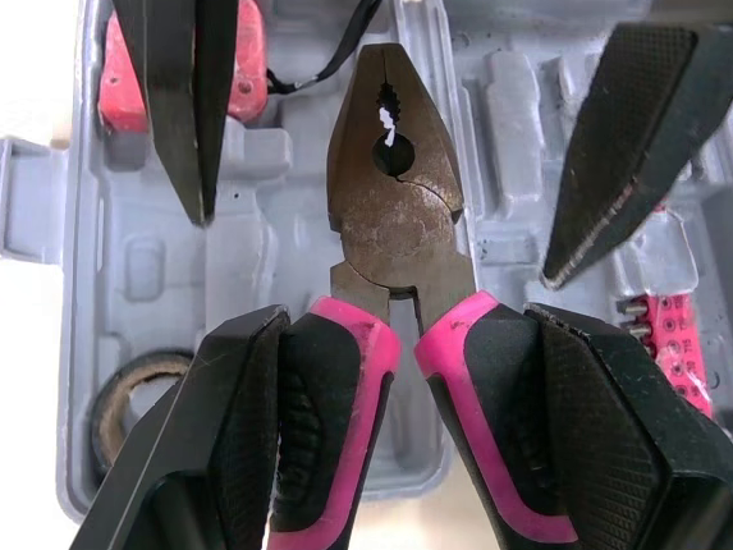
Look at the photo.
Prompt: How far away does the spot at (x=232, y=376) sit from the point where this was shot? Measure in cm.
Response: It's about 7.2cm away.

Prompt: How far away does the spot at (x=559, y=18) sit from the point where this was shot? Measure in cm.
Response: It's about 21.5cm away.

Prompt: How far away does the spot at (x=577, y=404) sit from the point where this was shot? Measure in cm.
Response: It's about 7.8cm away.

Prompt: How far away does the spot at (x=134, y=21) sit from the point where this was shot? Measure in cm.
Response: It's about 7.3cm away.

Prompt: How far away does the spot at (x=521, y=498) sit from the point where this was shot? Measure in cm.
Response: It's about 7.3cm away.

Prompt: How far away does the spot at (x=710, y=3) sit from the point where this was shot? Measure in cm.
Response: It's about 7.0cm away.

